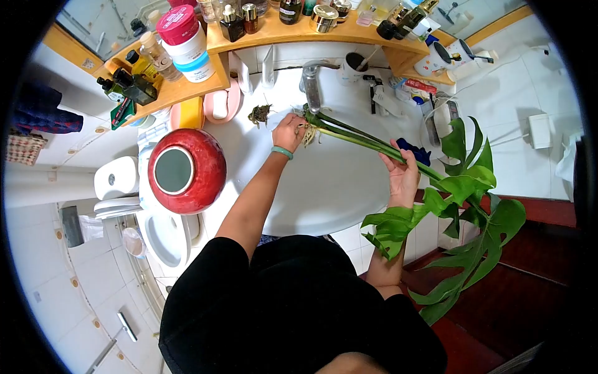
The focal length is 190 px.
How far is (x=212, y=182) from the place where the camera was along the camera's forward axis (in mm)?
398

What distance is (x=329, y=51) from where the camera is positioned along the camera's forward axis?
1.541 feet

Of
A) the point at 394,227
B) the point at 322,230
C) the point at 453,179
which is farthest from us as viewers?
the point at 322,230

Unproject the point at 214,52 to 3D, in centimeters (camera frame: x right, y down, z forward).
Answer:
(-12.9, -20.8, 22.8)

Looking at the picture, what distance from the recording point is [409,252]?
62.72 inches

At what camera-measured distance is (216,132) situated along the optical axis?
52.2 centimetres

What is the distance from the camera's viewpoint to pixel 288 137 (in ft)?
1.652

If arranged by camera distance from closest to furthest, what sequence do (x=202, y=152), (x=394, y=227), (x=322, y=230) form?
(x=394, y=227)
(x=202, y=152)
(x=322, y=230)

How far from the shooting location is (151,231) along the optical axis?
38.74 inches

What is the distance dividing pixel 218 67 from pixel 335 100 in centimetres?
43.3

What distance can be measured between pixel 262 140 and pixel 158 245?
41.53 inches

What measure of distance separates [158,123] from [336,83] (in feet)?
2.008

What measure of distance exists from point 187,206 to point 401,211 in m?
0.493

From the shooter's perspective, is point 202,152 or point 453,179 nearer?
point 453,179

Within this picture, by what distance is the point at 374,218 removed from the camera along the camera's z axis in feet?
1.171

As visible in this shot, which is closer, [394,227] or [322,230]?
[394,227]

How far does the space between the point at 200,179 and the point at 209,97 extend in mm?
286

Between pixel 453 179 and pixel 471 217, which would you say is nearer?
pixel 453 179

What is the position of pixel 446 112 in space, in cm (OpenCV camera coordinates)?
(55.0, -26.6, 50.4)

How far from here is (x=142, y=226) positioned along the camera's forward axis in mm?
930

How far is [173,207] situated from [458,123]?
80.2 centimetres

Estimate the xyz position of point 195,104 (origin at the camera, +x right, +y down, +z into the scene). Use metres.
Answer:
(-0.296, -0.235, 0.469)

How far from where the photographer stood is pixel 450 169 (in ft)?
1.542
